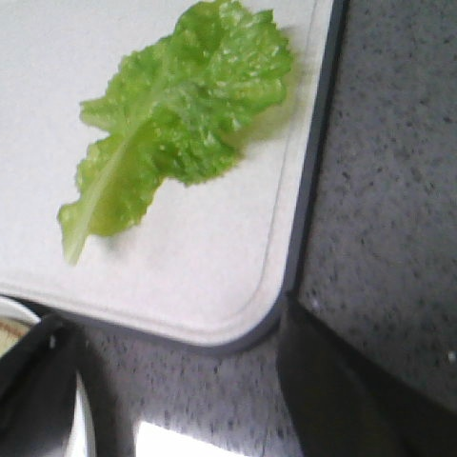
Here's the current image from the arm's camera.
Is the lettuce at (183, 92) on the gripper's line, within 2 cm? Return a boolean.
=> False
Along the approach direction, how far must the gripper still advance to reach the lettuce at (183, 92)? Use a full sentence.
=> The axial distance from the jaws to the lettuce at (183, 92) is 0.159 m.
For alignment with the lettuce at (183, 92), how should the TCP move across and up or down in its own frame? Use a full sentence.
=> The alignment correction needed for the lettuce at (183, 92) in the gripper frame is 0.006 m to the right and 0.045 m up.
